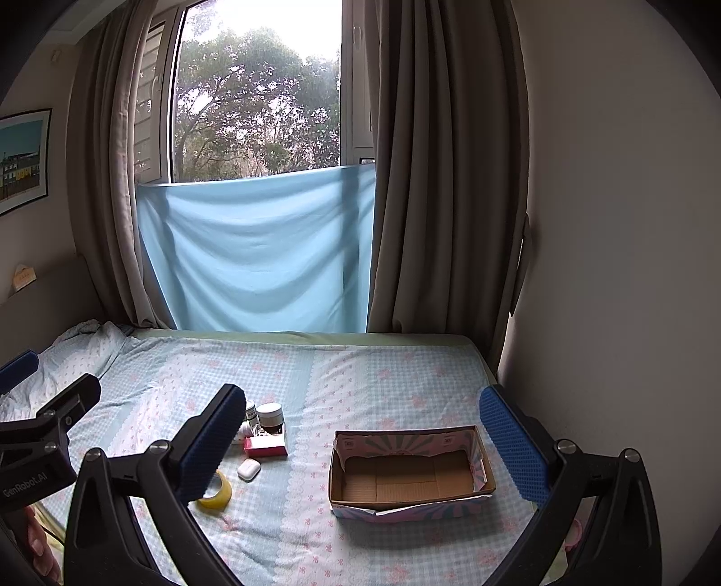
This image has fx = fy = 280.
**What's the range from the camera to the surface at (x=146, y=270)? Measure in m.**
~1.058 m

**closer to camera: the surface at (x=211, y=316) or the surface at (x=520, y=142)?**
the surface at (x=520, y=142)

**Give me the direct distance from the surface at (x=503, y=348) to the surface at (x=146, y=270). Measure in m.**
~1.706 m

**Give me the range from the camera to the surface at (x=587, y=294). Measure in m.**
~0.545 m

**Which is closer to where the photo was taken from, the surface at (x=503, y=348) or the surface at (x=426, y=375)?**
the surface at (x=426, y=375)

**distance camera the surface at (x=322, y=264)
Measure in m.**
~1.181 m

